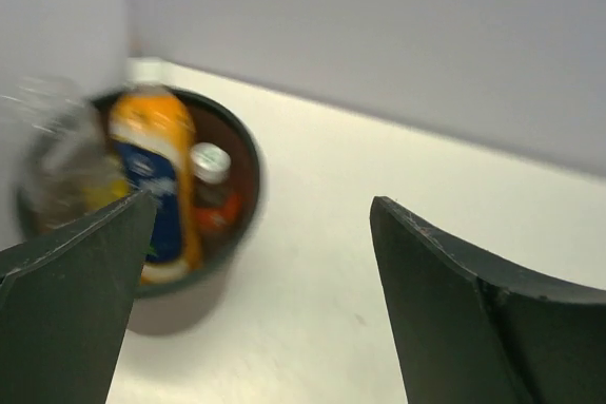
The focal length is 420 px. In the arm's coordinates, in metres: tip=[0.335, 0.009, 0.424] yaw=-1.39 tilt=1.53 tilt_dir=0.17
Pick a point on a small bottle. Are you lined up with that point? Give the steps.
Small bottle: at (211, 186)
Where the gripper would land if lowered straight down: (215, 380)
Offset right in the picture ≈ -0.025 m
Offset up in the picture ≈ 0.132 m
Picture right, in the arm's axes = (cos(yaw), sin(yaw)) = (cos(-1.39), sin(-1.39)) = (0.180, -0.984)
Picture up, in the arm's axes = (-sin(yaw), cos(yaw)) = (0.984, 0.180)
Move = offset right * picture right + offset up * picture up = -0.025 * (0.180, -0.984) + 0.132 * (0.984, 0.180) = (0.125, 0.048) m
Goal = tip + move = (0.335, 0.009) + (0.125, 0.048) = (0.460, 0.057) m
Distance to move = sqrt(0.125^2 + 0.048^2) = 0.134 m
Lined up (within 0.02 m)? 0.134 >= 0.02, so no
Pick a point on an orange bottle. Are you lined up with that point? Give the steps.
Orange bottle: at (155, 176)
Where the gripper would land if lowered straight down: (215, 380)
Offset right in the picture ≈ -0.070 m
Offset up in the picture ≈ 0.112 m
Picture right, in the arm's axes = (cos(yaw), sin(yaw)) = (cos(-1.39), sin(-1.39)) = (0.180, -0.984)
Picture up, in the arm's axes = (-sin(yaw), cos(yaw)) = (0.984, 0.180)
Move = offset right * picture right + offset up * picture up = -0.070 * (0.180, -0.984) + 0.112 * (0.984, 0.180) = (0.098, 0.089) m
Goal = tip + move = (0.335, 0.009) + (0.098, 0.089) = (0.433, 0.098) m
Distance to move = sqrt(0.098^2 + 0.089^2) = 0.132 m
Lined up (within 0.02 m)? 0.132 >= 0.02, so no
